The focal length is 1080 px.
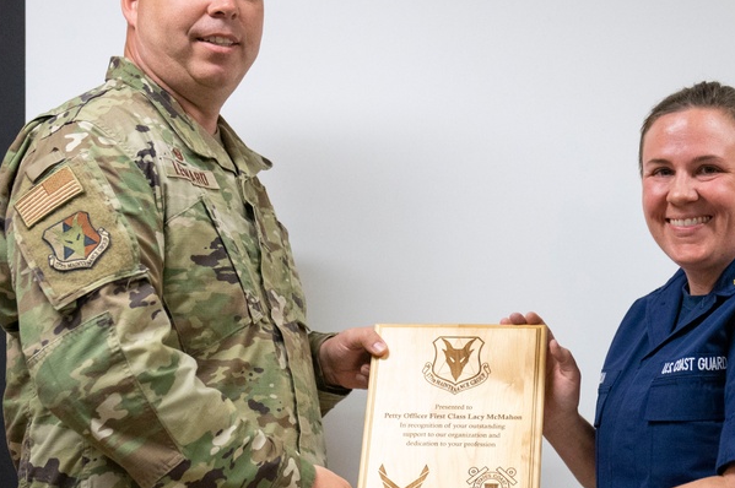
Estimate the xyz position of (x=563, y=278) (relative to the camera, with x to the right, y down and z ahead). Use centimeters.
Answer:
(41, 7, 222)

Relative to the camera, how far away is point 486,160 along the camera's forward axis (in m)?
2.24

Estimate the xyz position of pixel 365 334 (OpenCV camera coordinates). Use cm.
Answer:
(0, 16, 187)

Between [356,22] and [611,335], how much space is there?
0.84 m

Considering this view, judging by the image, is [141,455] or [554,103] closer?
[141,455]

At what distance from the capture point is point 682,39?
2244 mm

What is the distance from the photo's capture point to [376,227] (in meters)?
2.25

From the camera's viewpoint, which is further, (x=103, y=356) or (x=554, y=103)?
(x=554, y=103)

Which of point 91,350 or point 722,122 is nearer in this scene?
point 91,350

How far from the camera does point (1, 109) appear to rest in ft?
7.41

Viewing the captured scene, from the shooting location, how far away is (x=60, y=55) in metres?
2.25

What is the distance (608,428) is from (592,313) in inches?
20.2

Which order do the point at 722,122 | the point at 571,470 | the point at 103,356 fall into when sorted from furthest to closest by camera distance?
1. the point at 571,470
2. the point at 722,122
3. the point at 103,356

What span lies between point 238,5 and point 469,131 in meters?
0.65

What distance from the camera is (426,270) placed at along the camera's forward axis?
7.32ft

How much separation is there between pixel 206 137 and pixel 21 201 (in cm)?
35

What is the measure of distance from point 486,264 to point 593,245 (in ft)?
0.74

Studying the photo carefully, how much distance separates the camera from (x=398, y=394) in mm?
1778

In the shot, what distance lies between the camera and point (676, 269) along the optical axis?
219 centimetres

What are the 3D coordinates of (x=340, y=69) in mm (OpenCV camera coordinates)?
(-56, -365, 2263)

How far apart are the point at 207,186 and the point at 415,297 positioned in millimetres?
705

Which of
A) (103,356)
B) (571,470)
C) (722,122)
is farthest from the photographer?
(571,470)

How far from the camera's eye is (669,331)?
1.74 m
